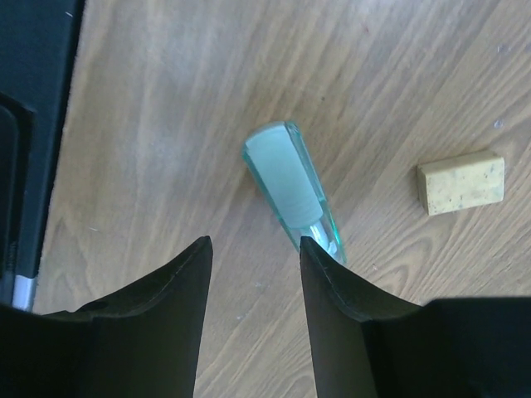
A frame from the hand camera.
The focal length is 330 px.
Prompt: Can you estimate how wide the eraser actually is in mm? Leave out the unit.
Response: 23

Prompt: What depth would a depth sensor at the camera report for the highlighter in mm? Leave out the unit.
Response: 144

